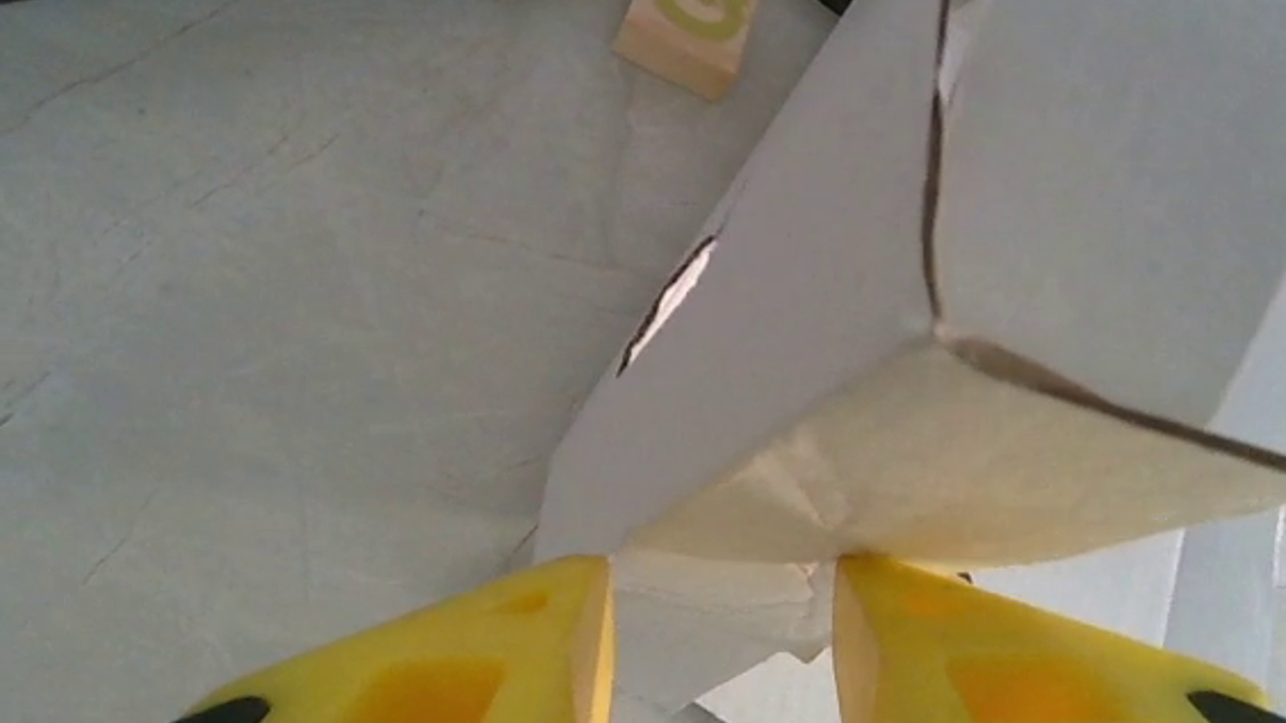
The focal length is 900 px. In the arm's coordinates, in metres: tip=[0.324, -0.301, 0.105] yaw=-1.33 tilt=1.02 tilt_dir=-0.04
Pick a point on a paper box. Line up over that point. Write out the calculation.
Paper box: pixel (990, 265)
Spot straight below the gripper: (530, 671)
Gap right in the image ≈ -0.005 m, ignoring height (the point only appears right of the landing spot because of the viewpoint)
Gap up in the image ≈ 0.014 m
Image right, in the arm's axes = (cos(yaw), sin(yaw)) = (cos(-1.33), sin(-1.33)) = (0.238, -0.971)
Image up, in the arm's axes = (-sin(yaw), cos(yaw)) = (0.971, 0.238)
Move = gap right × image right + gap up × image up = -0.005 × (0.238, -0.971) + 0.014 × (0.971, 0.238) = (0.012, 0.008) m
New position = tip + move = (0.324, -0.301) + (0.012, 0.008) = (0.336, -0.293) m
Distance to move = √(0.012² + 0.008²) = 0.014 m
Lined up before moving (within 0.02 m)? 0.014 < 0.02, so yes
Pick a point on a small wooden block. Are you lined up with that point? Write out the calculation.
Small wooden block: pixel (687, 26)
Spot straight below the gripper: (530, 671)
Gap right in the image ≈ 0.021 m
Gap up in the image ≈ 0.144 m
Image right, in the arm's axes = (cos(yaw), sin(yaw)) = (cos(-1.33), sin(-1.33)) = (0.238, -0.971)
Image up, in the arm's axes = (-sin(yaw), cos(yaw)) = (0.971, 0.238)
Move = gap right × image right + gap up × image up = 0.021 × (0.238, -0.971) + 0.144 × (0.971, 0.238) = (0.145, 0.014) m
New position = tip + move = (0.324, -0.301) + (0.145, 0.014) = (0.469, -0.287) m
Distance to move = √(0.145² + 0.014²) = 0.146 m
Lined up (within 0.02 m)? 0.146 ≥ 0.02, so no
